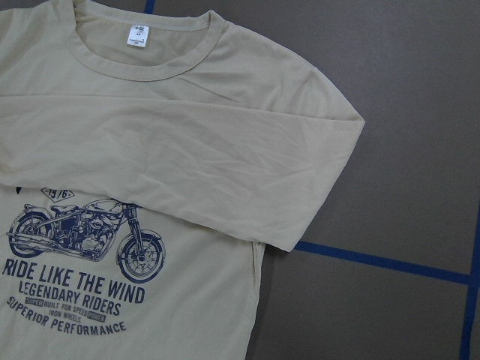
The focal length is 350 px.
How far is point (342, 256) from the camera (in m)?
0.357
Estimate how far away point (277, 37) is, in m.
0.392
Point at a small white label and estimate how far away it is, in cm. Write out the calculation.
Pixel: (139, 31)
Edges: (135, 46), (140, 24)
Size in pixels = √((140 − 135)² + (46 − 24)²) = 23 px
Real size ≈ 2.6 cm
Distance = focal length × real size / size in pixels = 350 × 2.6 / 23 = 39.6 cm
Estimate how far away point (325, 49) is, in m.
0.388
